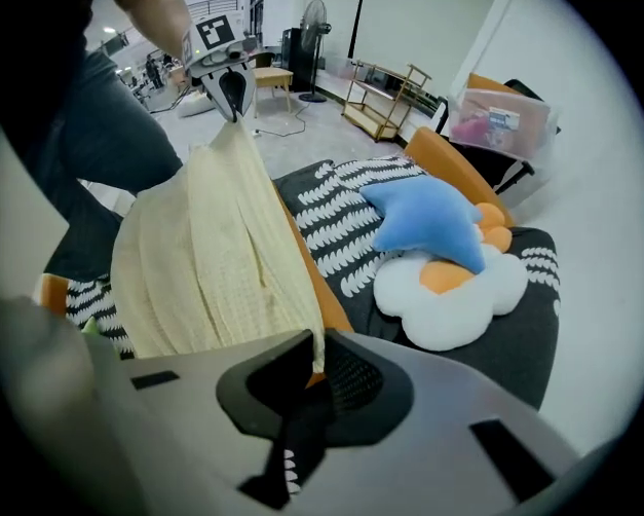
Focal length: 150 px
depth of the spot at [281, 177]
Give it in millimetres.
466
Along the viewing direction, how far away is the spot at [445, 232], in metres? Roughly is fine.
0.27
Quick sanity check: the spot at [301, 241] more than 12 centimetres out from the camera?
yes
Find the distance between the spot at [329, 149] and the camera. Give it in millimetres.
1150
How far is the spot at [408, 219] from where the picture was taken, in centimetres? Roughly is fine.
30
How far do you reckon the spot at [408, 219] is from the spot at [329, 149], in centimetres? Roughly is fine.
120
